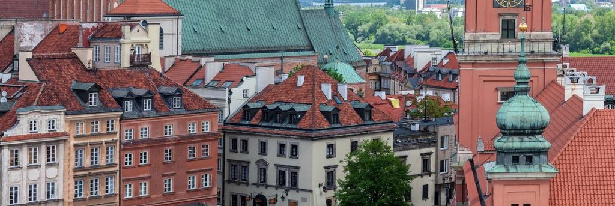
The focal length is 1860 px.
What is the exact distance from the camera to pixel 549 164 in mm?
59906

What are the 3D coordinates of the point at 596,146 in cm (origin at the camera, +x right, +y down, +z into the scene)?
(947, 144, 6091)

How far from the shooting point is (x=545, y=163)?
60.0 meters

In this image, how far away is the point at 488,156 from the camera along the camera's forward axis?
7581 centimetres

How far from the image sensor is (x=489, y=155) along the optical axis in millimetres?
75938

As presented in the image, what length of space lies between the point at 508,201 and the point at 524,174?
1.38m

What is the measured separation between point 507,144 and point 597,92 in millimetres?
19152

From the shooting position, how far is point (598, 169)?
59969 millimetres

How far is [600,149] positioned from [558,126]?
7.94 meters

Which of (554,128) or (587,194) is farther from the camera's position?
(554,128)

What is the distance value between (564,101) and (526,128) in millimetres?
15169

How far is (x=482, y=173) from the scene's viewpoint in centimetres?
7138

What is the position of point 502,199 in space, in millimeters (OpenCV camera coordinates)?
(6429, 3180, 61188)

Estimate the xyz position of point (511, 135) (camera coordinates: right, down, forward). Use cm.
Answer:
(664, 105, 6041)

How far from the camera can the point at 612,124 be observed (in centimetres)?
6228

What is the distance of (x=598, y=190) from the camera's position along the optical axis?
5919cm

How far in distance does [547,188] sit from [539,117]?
91.7 inches

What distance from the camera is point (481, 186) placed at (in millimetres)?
68500

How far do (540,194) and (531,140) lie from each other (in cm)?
178
